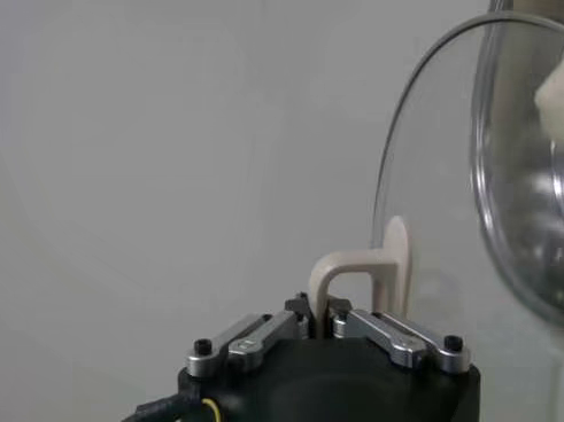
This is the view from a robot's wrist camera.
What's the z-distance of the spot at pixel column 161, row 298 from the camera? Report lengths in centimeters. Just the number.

60.5

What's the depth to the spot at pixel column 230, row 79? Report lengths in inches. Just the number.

21.9

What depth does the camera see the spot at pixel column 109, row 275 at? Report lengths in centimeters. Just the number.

61.0

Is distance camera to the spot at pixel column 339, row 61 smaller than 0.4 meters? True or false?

False.

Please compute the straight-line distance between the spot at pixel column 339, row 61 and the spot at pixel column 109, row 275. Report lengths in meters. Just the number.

0.482

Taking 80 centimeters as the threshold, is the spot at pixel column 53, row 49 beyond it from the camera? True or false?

False.

